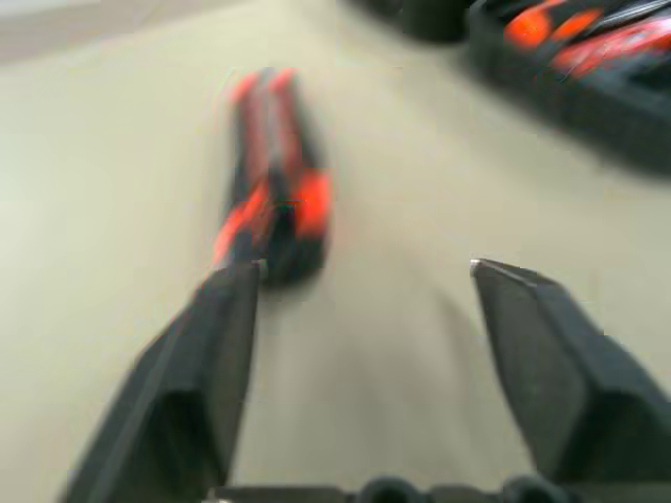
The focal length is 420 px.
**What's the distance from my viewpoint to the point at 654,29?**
18.6 centimetres

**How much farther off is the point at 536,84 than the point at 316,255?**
5.7 centimetres

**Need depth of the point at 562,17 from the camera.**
19.8 centimetres

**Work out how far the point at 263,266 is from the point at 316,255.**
1.6 centimetres

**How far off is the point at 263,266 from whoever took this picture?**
12.1 centimetres

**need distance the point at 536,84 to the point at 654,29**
6.1 centimetres

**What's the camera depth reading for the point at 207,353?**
6.5 centimetres

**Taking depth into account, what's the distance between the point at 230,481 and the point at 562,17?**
23.7 centimetres

